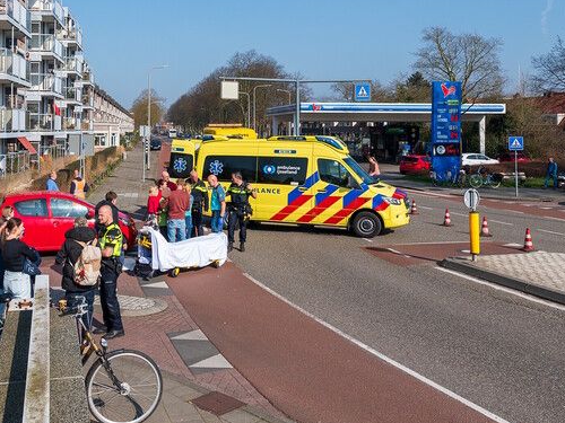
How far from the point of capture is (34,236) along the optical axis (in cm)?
1484

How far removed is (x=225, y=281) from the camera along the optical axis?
1252 cm

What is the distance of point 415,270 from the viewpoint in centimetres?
1375

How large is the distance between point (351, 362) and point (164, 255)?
5.83 meters

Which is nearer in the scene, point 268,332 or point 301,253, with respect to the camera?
point 268,332

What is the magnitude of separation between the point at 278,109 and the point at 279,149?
43296mm

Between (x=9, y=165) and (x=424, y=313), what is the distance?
29.6 m

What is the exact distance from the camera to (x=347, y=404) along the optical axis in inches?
262

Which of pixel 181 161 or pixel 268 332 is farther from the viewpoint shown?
pixel 181 161

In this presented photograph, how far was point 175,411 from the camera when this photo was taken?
20.8ft

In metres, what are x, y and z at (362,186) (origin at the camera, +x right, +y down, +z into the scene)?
(2.05, -0.64, 17.86)

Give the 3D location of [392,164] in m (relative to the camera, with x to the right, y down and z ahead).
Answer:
(10.61, -4.59, 66.79)

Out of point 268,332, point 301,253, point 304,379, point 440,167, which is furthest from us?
point 440,167

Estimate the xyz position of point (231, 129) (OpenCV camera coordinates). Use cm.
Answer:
(-287, -460, 3818)

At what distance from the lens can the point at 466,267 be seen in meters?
13.6

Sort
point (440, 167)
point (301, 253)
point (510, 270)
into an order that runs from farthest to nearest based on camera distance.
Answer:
point (440, 167), point (301, 253), point (510, 270)

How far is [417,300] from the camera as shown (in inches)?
438

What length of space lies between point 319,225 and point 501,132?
1838 inches

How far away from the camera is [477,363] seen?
7.95 meters

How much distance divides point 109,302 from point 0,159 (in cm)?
2938

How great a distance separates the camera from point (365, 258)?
1505 centimetres

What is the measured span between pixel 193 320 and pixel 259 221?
9.23 meters

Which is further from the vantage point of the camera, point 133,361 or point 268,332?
point 268,332
